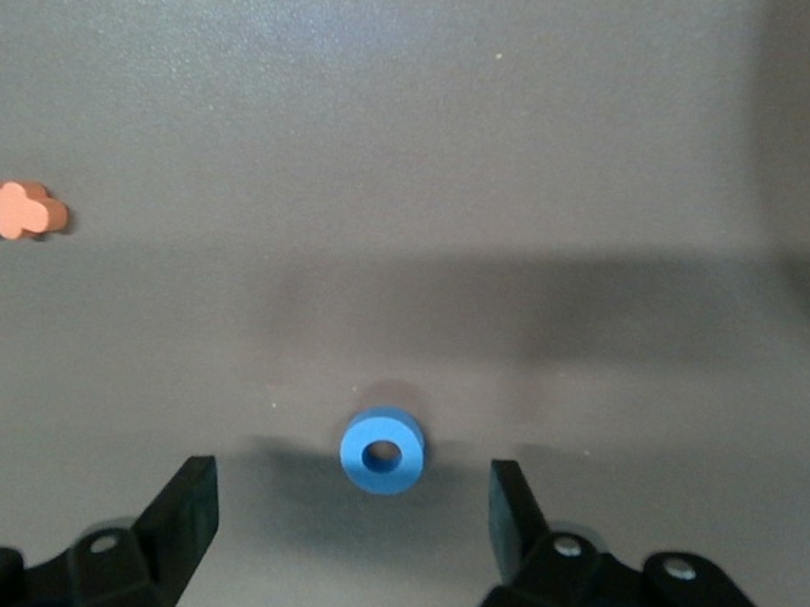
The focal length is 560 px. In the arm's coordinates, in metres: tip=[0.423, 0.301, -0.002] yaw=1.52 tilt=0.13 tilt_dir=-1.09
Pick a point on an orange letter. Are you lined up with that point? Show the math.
Orange letter: at (6, 210)
Going straight down, the gripper lands at: (357, 481)
Offset right in the image ~ -0.099 m
Offset up in the image ~ 0.081 m
Image right, in the arm's axes = (cos(yaw), sin(yaw)) = (cos(1.52), sin(1.52)) = (0.051, 0.999)
Image up, in the arm's axes = (-sin(yaw), cos(yaw)) = (-0.999, 0.051)
Move = offset right * image right + offset up * image up = -0.099 * (0.051, 0.999) + 0.081 * (-0.999, 0.051) = (-0.086, -0.095) m
Goal = tip + move = (0.423, 0.301) + (-0.086, -0.095) = (0.337, 0.206) m
Distance to move = sqrt((-0.086)**2 + (-0.095)**2) = 0.128 m
Lined up (within 0.02 m)? 0.128 >= 0.02, so no
